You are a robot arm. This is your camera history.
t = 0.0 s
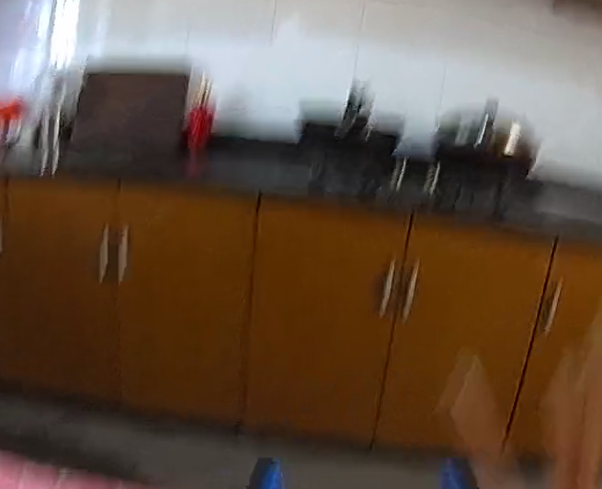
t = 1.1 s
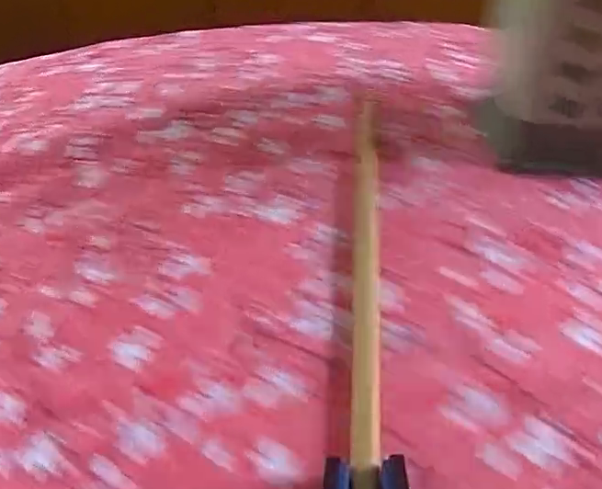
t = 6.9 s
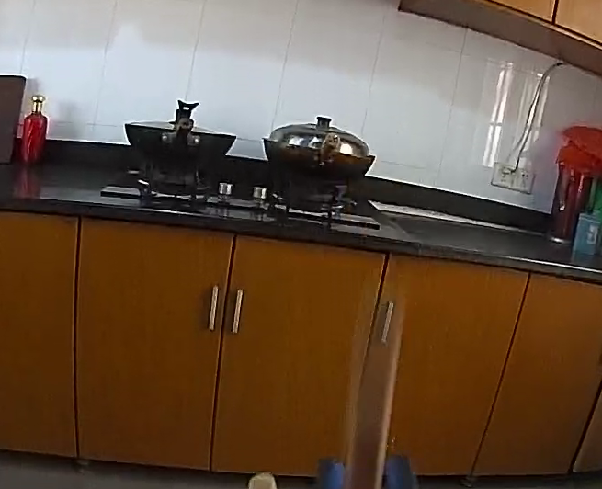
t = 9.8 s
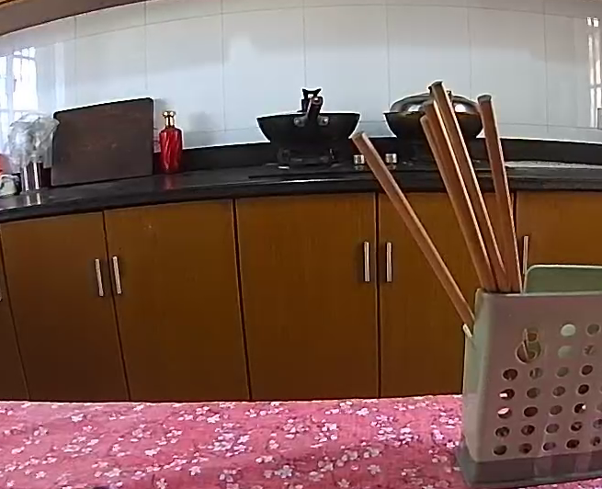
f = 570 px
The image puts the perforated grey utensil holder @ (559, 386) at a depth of 0.3 meters.
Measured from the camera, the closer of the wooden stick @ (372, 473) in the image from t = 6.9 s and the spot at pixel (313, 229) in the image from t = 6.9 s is the wooden stick @ (372, 473) in the image from t = 6.9 s.
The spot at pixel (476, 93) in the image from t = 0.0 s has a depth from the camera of 1.8 meters.
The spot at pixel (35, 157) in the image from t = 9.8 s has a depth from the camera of 2.0 meters.
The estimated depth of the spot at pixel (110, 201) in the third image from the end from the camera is 0.2 meters.
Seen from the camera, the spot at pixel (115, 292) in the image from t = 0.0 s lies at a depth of 1.5 meters.
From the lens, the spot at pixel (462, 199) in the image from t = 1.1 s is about 0.2 meters away.
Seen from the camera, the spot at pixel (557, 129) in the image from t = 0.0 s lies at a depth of 1.8 meters.
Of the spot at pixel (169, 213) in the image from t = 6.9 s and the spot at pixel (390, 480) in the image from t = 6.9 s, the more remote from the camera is the spot at pixel (169, 213) in the image from t = 6.9 s.
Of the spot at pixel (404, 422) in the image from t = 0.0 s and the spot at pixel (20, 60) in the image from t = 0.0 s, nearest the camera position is the spot at pixel (404, 422) in the image from t = 0.0 s.
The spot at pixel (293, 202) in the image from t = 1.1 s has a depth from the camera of 0.2 meters.
